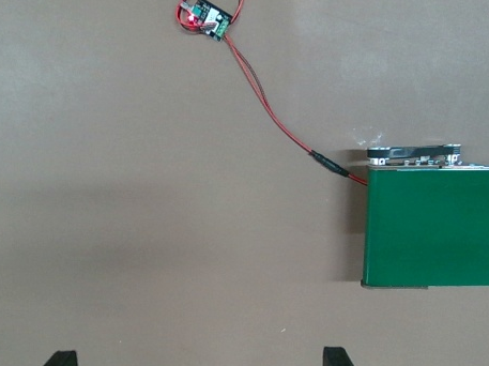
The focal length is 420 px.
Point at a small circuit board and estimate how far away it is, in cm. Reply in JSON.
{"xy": [215, 20], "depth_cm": 52.1}
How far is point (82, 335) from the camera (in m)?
0.636
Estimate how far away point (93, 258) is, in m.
0.607
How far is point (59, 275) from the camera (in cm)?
61.5
